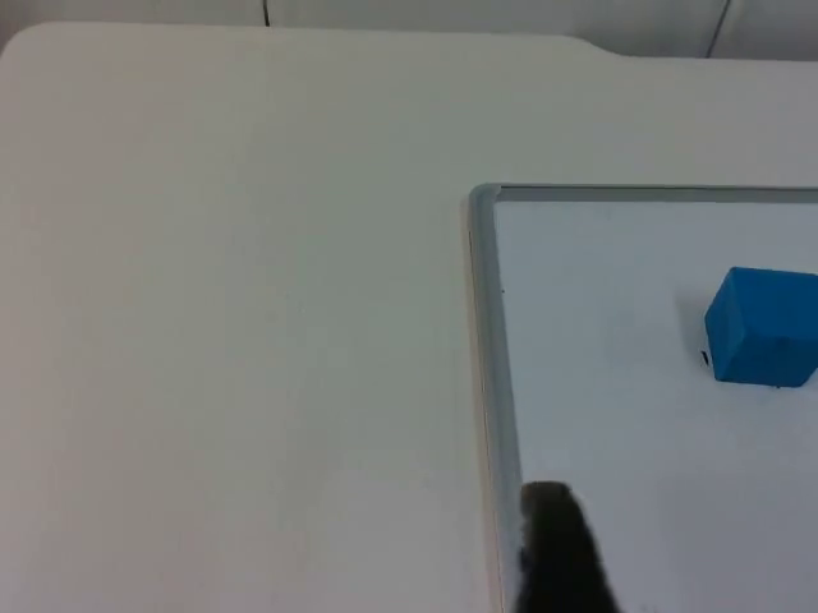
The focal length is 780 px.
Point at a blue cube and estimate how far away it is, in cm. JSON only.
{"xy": [762, 327], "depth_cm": 42.6}
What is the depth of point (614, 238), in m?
0.534
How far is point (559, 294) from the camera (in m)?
0.502
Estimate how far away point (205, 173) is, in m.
0.557
